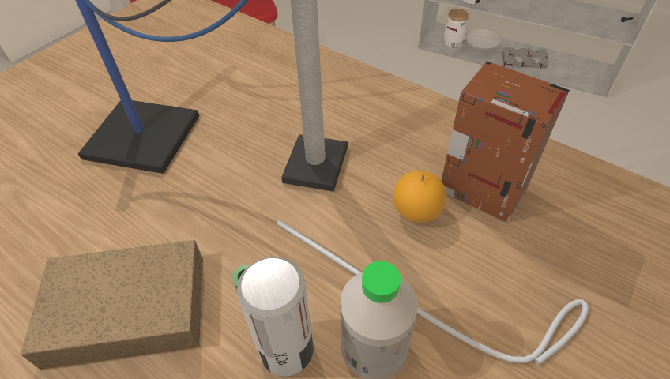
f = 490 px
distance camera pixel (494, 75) 506 mm
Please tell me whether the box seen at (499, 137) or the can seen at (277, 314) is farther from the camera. the box
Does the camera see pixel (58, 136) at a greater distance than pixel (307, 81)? yep
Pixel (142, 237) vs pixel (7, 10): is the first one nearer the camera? yep
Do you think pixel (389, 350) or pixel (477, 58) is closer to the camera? pixel (389, 350)
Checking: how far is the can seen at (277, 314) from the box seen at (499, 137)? 290 mm
